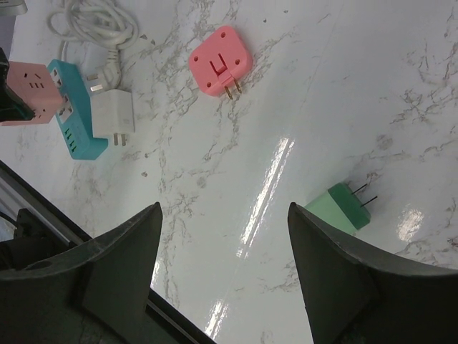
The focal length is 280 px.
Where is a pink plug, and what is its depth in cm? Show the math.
Position in the image: (222, 60)
Edge pixels: (197, 84), (245, 48)
Apparent size = √((245 - 197)² + (84 - 48)²) = 60 px
True size ≈ 6.5 cm
Depth = focal length · true size / apparent size = 280 · 6.5 / 60 = 30.3 cm
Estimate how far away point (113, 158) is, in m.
0.406
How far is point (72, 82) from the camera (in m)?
0.417
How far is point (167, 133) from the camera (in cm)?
35.6
